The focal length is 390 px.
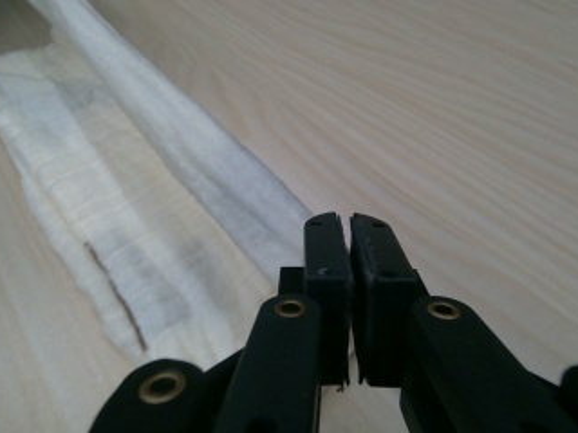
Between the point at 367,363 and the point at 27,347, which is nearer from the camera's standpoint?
the point at 367,363

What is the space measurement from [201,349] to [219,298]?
0.024m

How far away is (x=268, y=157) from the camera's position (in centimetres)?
20.7

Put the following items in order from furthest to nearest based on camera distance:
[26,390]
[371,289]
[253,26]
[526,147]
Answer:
1. [253,26]
2. [526,147]
3. [26,390]
4. [371,289]

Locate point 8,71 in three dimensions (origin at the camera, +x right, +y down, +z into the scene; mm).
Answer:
(-185, -96, 264)

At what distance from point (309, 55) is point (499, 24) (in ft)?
0.443

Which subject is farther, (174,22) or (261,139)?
(174,22)

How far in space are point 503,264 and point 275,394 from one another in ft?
0.474

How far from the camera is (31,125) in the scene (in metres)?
0.230

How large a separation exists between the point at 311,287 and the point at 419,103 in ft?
0.599

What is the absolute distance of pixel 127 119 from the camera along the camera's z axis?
0.231 metres

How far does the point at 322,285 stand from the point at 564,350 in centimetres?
12.1

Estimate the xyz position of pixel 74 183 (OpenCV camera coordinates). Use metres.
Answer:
(-0.109, -0.017, 0.204)

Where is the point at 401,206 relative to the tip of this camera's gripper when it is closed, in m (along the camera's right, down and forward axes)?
(0.040, -0.013, 0.072)

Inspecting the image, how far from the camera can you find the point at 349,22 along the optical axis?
278 millimetres

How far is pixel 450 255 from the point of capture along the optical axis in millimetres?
167

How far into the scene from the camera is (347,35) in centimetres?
26.9

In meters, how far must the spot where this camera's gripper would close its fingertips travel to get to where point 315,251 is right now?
0.027

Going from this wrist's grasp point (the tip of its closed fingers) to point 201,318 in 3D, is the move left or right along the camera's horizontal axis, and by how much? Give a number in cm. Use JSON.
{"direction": "left", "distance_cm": 4.8}

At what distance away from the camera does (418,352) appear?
64mm

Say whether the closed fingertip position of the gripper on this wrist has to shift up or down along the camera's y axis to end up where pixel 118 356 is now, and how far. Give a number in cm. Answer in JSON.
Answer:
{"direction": "down", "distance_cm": 4.5}

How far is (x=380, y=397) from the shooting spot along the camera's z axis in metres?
0.137

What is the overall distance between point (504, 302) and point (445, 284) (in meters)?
0.024

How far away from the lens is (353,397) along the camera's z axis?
13.7cm

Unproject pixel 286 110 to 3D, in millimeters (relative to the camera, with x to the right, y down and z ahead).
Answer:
(-1, -61, 228)

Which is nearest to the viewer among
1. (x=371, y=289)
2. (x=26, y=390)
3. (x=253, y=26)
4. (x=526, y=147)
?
(x=371, y=289)
